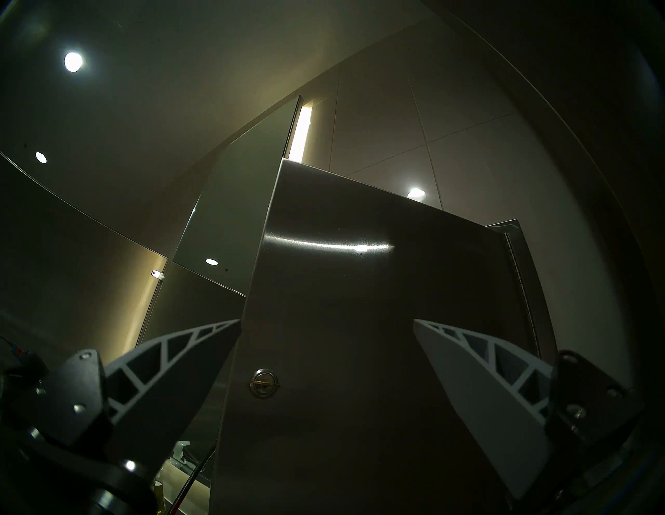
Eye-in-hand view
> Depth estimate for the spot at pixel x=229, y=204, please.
approx. 99.3 centimetres
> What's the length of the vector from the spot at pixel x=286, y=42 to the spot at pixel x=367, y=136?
approx. 85.5 centimetres
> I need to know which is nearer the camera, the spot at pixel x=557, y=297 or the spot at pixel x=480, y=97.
the spot at pixel x=557, y=297
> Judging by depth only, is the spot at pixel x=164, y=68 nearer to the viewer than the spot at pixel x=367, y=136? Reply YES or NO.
NO
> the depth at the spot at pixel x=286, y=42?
approx. 113.8 centimetres
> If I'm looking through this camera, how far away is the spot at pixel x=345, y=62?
approx. 120.2 centimetres
